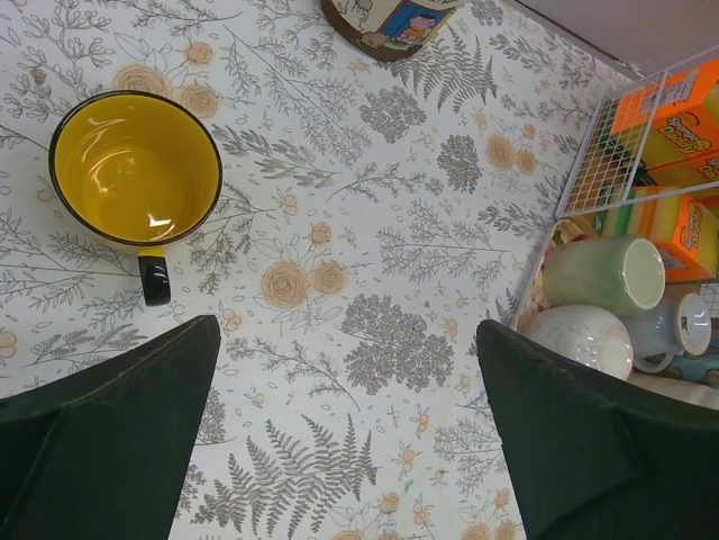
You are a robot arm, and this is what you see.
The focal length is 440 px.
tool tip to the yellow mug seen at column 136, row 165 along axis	17.6 centimetres
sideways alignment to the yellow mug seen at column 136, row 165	left 15.2 centimetres
